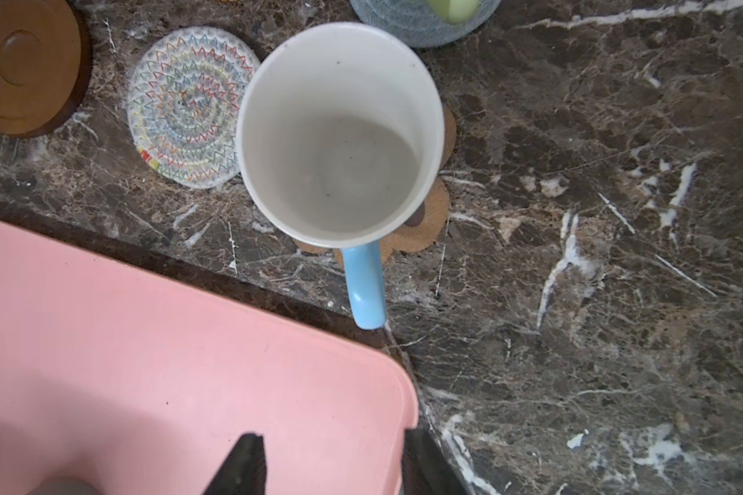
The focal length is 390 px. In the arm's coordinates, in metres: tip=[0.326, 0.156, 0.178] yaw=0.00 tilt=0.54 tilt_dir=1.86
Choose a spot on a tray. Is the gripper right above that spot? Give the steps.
Tray: pixel (75, 365)
Where the gripper would land: (372, 325)
Error right in the image: about -0.219 m
Error up in the image: about -0.031 m
Image right, in the arm's axes = (cos(yaw), sin(yaw)) = (cos(0.00), sin(0.00)) = (1.000, 0.000)
Image up, in the arm's axes = (-sin(yaw), cos(yaw)) = (0.000, 1.000)
Move = error right * image right + error up * image up = -0.219 * (1.000, 0.000) + (-0.031) * (0.000, 1.000) = (-0.219, -0.031) m
New position = tip + move = (0.326, 0.156) + (-0.219, -0.031) = (0.107, 0.125) m
Distance to move = sqrt((-0.219)^2 + (-0.031)^2) = 0.221 m
Lined up (within 0.02 m)? 0.221 >= 0.02, so no
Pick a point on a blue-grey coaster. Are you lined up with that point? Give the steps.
Blue-grey coaster: pixel (409, 21)
Where the gripper would land: (372, 325)
Error right in the image: about 0.027 m
Error up in the image: about 0.186 m
Image right, in the arm's axes = (cos(yaw), sin(yaw)) = (cos(0.00), sin(0.00)) = (1.000, 0.000)
Image up, in the arm's axes = (-sin(yaw), cos(yaw)) = (0.000, 1.000)
Move = error right * image right + error up * image up = 0.027 * (1.000, 0.000) + 0.186 * (0.000, 1.000) = (0.027, 0.186) m
New position = tip + move = (0.326, 0.156) + (0.027, 0.186) = (0.353, 0.342) m
Distance to move = sqrt(0.027^2 + 0.186^2) = 0.188 m
Lined up (within 0.02 m)? 0.188 >= 0.02, so no
